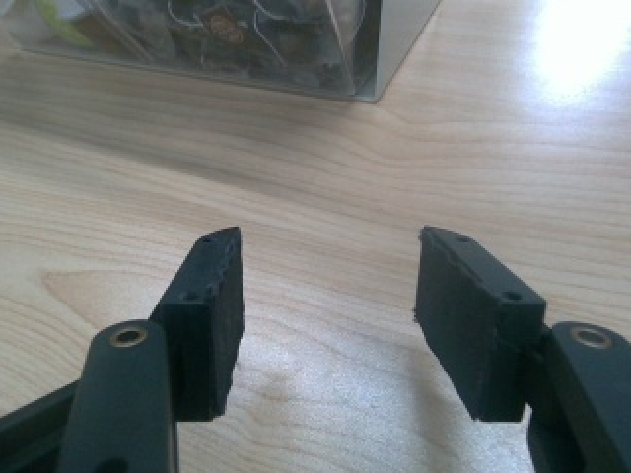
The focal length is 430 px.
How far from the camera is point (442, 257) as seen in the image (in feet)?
0.298

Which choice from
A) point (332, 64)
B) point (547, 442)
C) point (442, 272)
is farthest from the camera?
point (332, 64)

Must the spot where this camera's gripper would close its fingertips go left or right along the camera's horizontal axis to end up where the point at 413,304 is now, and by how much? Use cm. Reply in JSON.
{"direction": "right", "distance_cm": 2.6}

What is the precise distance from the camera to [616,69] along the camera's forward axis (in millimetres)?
199

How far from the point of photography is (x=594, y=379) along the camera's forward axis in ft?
0.191

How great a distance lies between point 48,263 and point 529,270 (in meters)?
0.169

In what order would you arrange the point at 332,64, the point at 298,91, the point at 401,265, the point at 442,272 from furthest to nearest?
the point at 298,91
the point at 332,64
the point at 401,265
the point at 442,272

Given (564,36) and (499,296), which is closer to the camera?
(499,296)

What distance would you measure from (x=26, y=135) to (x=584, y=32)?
292mm

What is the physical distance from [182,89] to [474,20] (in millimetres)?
167

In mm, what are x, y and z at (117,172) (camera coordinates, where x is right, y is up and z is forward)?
(-89, 29, 187)

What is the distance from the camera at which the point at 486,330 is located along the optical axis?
0.073 m

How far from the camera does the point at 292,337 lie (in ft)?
0.422

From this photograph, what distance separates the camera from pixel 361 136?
0.187 m

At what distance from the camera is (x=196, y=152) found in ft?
0.626

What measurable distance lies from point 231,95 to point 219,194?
0.073 m

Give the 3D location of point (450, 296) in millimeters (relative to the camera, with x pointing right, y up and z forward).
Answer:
(27, -12, 87)

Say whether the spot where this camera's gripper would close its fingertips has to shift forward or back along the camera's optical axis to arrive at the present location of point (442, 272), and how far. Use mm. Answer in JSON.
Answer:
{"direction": "back", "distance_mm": 22}

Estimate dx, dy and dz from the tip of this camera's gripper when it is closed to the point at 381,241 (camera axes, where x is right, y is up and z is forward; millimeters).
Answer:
(19, 5, 36)

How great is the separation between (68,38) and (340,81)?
0.564ft

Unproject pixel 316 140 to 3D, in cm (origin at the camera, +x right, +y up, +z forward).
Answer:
(0.0, 4.2, 18.8)

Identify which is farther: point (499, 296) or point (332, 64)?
point (332, 64)

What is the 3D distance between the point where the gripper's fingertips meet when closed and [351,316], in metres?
0.027

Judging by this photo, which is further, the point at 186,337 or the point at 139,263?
the point at 139,263

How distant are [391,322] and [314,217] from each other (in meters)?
0.050

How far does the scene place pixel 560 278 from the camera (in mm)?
134

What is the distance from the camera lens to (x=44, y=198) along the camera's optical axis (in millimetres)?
181
